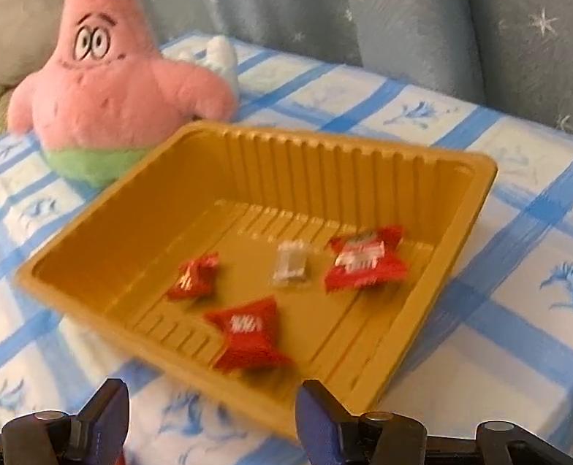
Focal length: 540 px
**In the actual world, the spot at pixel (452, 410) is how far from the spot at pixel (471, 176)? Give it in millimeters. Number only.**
144

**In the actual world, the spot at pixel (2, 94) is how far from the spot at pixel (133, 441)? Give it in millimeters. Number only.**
1235

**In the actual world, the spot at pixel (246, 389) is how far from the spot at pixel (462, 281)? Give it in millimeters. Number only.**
175

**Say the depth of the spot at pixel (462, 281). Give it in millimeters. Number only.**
347

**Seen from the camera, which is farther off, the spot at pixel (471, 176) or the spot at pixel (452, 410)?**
spot at pixel (471, 176)

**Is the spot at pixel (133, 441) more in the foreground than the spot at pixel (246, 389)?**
No.

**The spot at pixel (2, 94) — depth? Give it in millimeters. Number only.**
1248

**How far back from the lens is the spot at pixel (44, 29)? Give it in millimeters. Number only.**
1294

